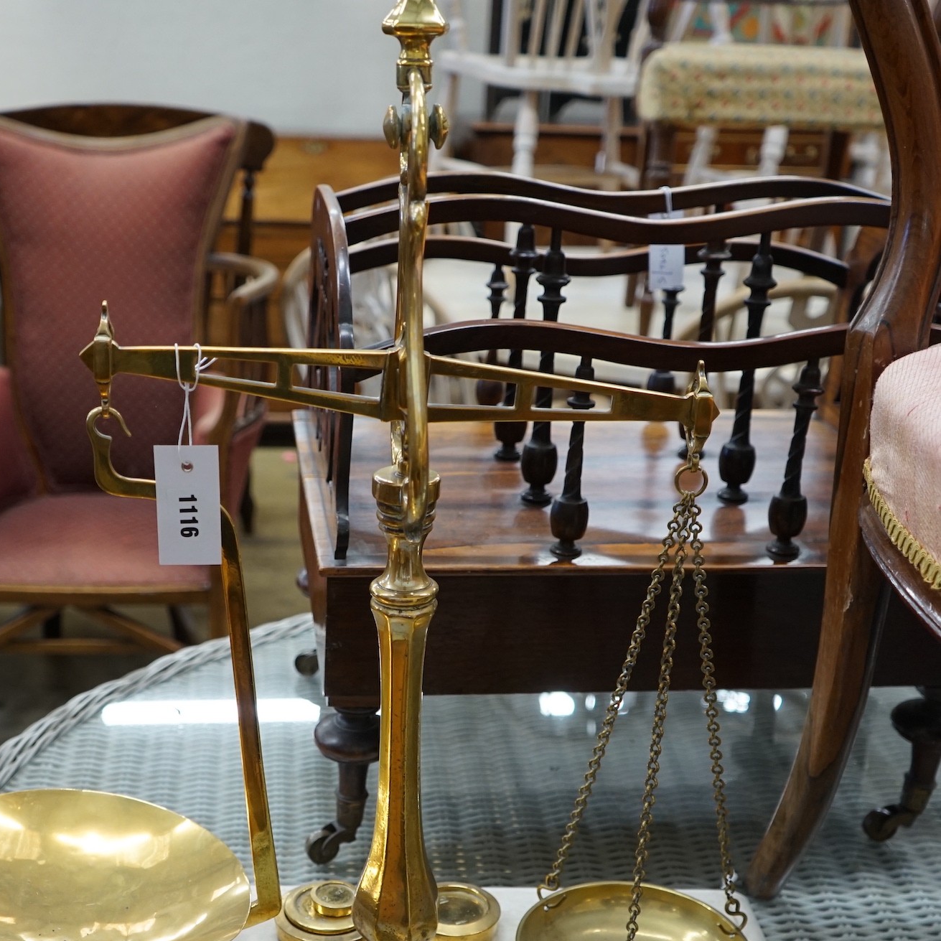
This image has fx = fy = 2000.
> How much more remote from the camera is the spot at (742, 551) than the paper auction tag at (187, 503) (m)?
0.4
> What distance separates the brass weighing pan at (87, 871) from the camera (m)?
1.4
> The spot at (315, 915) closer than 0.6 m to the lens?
No
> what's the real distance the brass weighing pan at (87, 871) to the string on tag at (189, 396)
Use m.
0.4
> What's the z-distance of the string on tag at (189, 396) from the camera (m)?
1.2
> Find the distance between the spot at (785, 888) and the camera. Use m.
1.6
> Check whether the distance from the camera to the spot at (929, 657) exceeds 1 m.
Yes
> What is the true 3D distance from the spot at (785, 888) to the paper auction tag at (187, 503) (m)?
0.6
